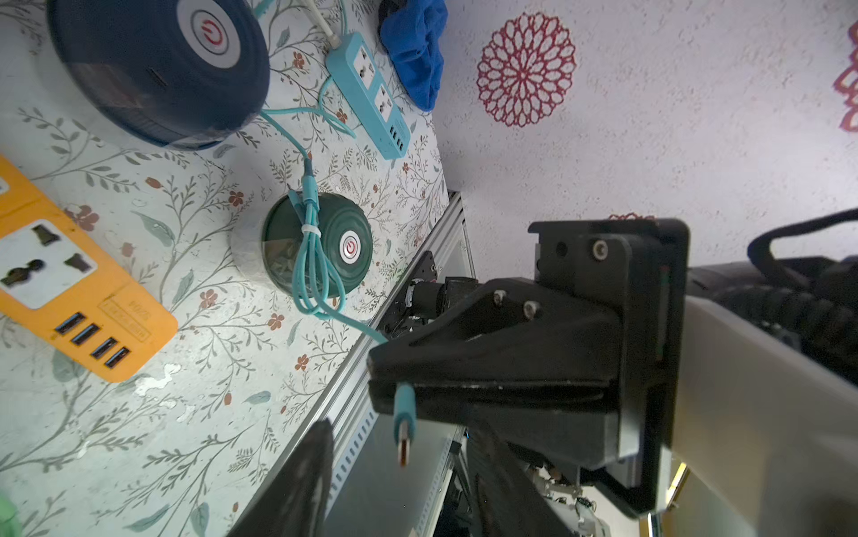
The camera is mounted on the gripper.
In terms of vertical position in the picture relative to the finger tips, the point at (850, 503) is further down.
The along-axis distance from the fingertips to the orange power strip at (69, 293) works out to 8 cm.
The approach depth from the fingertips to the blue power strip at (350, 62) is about 33 cm.
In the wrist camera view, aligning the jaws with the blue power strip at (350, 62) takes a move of 6 cm left and 13 cm up.
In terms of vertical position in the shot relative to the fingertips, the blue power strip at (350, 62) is further up.
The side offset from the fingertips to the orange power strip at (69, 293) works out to 19 cm left.
